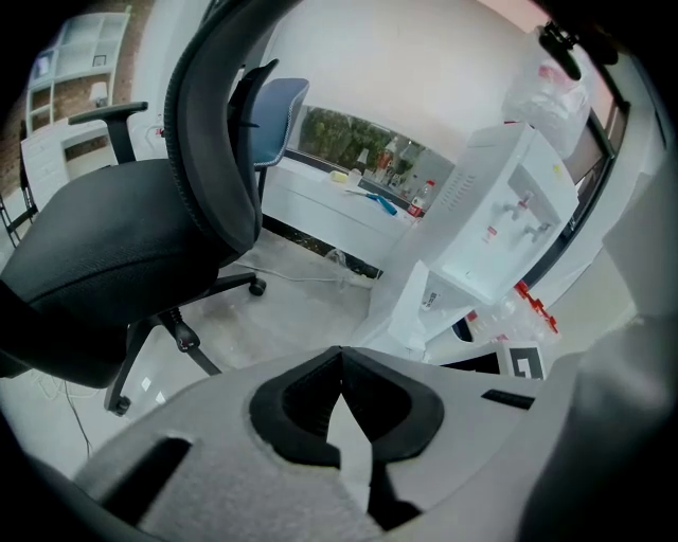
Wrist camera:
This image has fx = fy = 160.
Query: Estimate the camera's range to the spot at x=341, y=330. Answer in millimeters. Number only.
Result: 625
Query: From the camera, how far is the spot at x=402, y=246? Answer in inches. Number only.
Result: 27
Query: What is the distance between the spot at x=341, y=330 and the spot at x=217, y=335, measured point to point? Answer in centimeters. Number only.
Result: 46
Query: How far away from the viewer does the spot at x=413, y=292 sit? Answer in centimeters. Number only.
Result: 31
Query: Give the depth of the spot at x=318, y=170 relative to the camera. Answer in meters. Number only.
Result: 0.87
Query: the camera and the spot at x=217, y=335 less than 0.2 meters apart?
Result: No.
